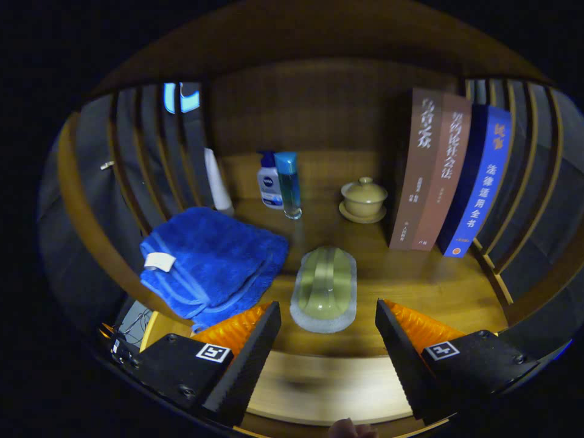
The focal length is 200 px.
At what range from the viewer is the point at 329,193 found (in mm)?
418

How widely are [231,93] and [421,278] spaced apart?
1.648 ft

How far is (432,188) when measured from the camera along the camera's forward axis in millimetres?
196

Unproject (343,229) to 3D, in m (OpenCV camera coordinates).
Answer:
(0.087, 0.021, 0.332)

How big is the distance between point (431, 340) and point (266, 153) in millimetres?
370

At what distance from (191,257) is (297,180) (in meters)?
0.218

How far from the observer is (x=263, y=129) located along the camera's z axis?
357 mm

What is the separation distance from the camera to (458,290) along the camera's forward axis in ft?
0.586

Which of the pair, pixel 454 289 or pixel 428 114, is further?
pixel 454 289

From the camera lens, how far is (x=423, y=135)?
0.533ft

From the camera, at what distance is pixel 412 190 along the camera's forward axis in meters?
0.208

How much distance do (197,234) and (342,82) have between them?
14.34 inches

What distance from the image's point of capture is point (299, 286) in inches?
8.29

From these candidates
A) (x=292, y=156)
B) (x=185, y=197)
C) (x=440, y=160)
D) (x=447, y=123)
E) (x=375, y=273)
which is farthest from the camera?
(x=185, y=197)

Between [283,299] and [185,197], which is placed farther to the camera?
[185,197]

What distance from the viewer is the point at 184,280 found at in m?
0.205

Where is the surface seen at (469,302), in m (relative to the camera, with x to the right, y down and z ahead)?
(0.222, 0.124, 0.155)
